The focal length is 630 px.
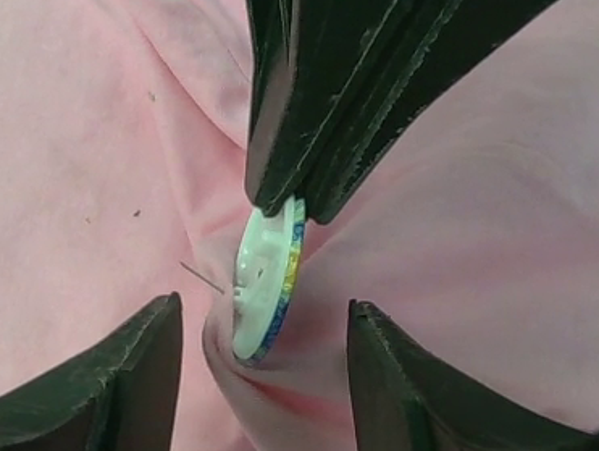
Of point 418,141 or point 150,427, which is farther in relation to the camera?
point 418,141

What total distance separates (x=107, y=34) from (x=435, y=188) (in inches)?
4.98

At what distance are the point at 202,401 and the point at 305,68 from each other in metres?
0.124

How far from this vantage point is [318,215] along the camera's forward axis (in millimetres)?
140

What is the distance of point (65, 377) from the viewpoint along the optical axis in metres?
0.093

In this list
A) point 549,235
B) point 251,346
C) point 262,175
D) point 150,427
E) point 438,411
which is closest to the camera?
point 438,411

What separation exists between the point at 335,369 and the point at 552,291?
2.96 inches

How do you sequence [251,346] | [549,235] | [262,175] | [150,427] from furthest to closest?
[549,235] → [251,346] → [262,175] → [150,427]

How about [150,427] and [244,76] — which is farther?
[244,76]

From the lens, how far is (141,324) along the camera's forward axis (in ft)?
0.403

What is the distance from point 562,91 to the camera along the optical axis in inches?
8.91

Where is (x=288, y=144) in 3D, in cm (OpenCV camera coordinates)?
(-0.2, -1.5, 12.0)

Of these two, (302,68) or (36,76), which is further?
(36,76)

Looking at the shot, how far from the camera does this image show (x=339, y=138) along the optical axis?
0.378 ft

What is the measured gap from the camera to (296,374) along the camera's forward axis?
0.184 metres

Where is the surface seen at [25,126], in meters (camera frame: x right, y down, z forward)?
(-0.095, -0.034, 0.214)

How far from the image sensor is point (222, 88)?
21.6cm

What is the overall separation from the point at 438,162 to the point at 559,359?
0.074m

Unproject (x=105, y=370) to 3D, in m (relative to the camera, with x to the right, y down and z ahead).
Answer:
(-0.030, 0.023, 0.096)

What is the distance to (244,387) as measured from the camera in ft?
0.598

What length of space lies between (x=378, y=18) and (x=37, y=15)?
0.178 m

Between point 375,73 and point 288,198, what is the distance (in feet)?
0.145

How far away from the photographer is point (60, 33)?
22.4 cm
